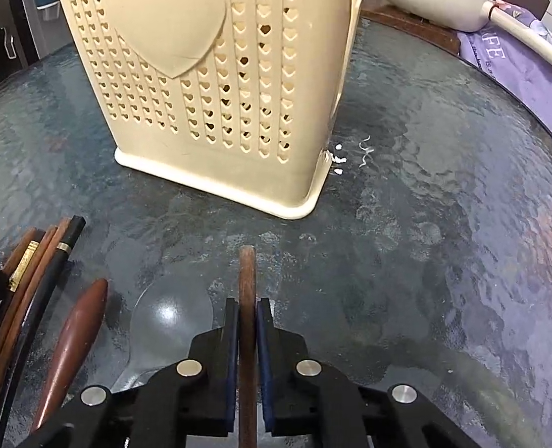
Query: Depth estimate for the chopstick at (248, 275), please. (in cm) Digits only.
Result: 12.5
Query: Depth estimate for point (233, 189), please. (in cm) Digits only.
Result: 16.5
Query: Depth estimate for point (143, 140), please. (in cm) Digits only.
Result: 16.2
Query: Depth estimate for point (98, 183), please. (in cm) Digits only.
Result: 17.4
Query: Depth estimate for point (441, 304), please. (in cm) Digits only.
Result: 14.0
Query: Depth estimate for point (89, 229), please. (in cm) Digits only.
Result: 15.3
